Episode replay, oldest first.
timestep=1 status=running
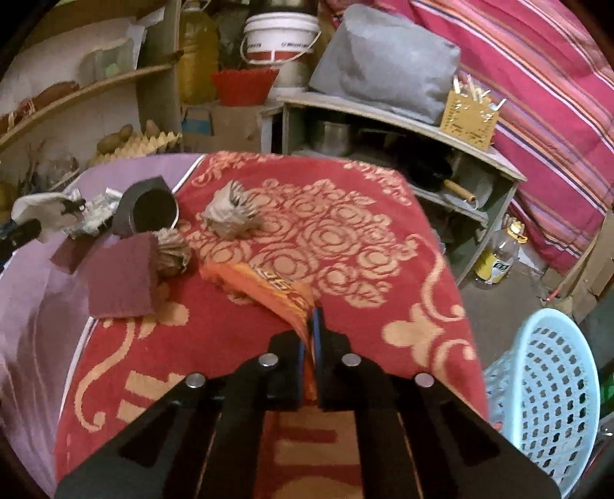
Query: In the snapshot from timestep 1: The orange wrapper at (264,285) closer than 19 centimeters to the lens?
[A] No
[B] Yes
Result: B
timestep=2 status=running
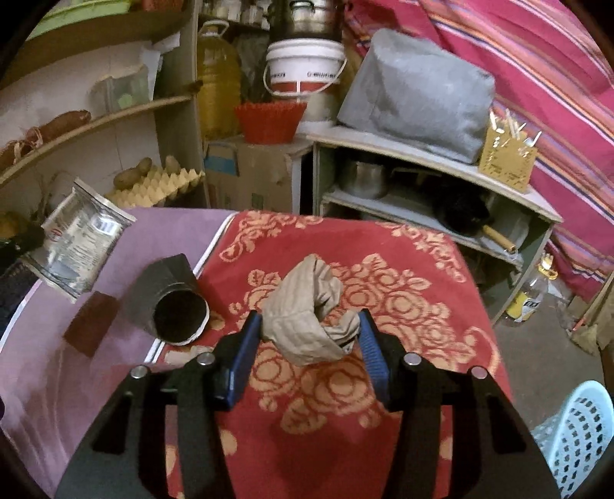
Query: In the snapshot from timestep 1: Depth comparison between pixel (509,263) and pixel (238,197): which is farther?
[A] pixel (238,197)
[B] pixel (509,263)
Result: B
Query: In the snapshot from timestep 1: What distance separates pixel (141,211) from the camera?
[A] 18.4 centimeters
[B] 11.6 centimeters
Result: A
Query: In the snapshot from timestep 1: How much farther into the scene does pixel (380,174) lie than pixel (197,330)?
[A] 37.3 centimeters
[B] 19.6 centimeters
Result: B
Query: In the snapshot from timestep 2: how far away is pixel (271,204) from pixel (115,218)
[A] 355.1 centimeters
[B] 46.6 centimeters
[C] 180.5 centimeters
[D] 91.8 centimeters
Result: B
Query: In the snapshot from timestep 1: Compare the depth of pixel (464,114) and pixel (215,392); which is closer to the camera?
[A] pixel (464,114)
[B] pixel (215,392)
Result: B
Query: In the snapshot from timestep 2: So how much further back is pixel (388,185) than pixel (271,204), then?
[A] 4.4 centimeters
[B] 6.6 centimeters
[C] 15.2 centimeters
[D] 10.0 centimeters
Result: D
